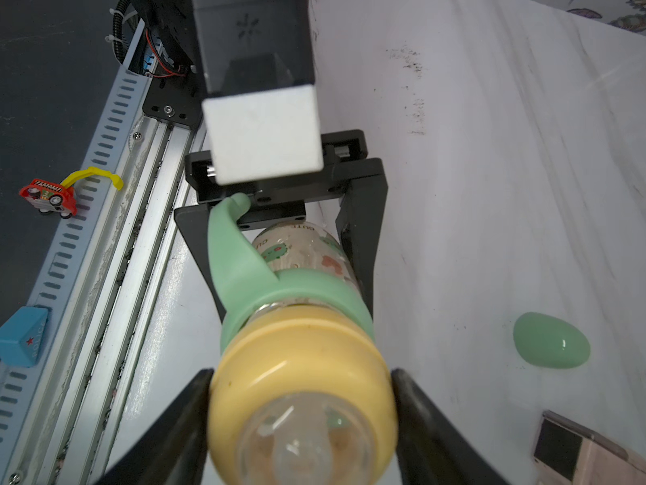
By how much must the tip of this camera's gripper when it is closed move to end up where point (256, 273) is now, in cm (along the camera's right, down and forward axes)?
(-1.7, -3.7, 0.1)

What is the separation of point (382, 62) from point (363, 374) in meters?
0.43

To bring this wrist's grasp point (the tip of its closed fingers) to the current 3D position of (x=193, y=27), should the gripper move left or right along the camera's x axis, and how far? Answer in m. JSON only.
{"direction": "left", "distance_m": 0.024}

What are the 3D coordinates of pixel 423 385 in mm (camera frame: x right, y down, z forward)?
(117, 157, 339)

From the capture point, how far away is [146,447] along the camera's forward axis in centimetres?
6.0

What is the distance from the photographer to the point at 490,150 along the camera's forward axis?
406 millimetres

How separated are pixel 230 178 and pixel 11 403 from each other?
388mm

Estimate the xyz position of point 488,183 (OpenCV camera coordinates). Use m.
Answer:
(0.228, -0.077, 0.397)

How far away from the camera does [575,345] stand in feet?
1.07

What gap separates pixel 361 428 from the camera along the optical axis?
0.07 m

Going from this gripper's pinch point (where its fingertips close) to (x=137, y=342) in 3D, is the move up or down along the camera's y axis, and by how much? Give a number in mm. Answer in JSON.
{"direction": "down", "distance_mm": 55}

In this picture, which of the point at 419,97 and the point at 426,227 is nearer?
the point at 426,227

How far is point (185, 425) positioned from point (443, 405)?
347 millimetres

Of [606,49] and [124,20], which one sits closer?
[124,20]

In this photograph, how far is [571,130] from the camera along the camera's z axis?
0.44m

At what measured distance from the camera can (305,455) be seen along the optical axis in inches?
2.90

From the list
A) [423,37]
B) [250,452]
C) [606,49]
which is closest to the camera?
[250,452]

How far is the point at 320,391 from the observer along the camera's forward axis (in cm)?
7.1

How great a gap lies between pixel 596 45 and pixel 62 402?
0.88 m

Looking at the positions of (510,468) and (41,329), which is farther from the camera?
(510,468)

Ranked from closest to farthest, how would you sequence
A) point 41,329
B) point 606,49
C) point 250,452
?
point 250,452, point 41,329, point 606,49

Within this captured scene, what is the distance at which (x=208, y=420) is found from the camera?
7.5 cm

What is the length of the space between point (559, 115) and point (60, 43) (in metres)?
0.71

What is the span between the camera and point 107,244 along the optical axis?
0.29m

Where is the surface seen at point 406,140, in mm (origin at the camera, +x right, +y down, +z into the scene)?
(114, -134, 384)

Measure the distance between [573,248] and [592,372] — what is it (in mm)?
148

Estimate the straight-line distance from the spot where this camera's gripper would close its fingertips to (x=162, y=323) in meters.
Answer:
0.26
